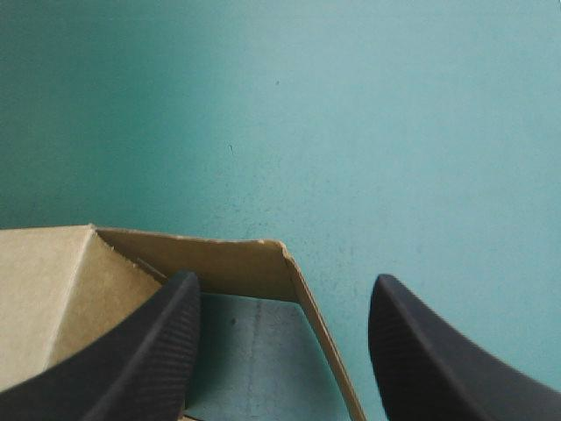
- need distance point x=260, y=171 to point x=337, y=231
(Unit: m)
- I'd say 0.10 metres.
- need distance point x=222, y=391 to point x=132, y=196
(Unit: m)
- I'd say 0.20 metres.
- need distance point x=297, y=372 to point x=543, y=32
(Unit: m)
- I'd say 0.43 metres.
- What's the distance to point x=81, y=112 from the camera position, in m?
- Its depth is about 0.47 metres.
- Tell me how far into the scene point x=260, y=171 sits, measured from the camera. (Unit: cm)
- 44 centimetres or so.
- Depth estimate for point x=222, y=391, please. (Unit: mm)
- It's roughly 372 millimetres from the lens.
